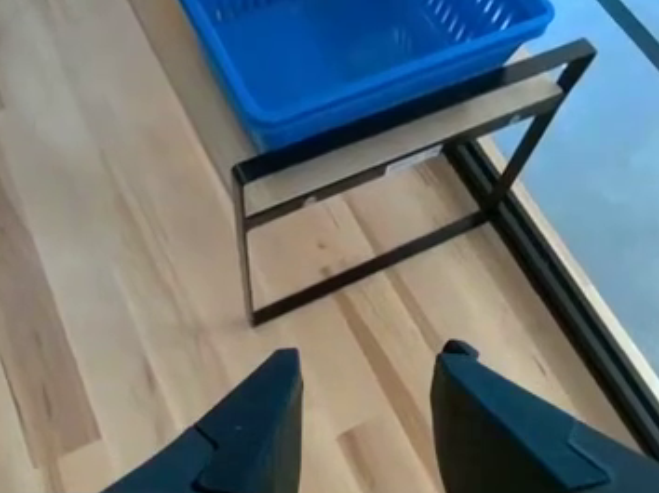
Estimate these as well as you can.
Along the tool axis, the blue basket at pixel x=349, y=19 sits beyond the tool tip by 283 mm.
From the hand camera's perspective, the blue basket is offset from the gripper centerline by 69 mm up.
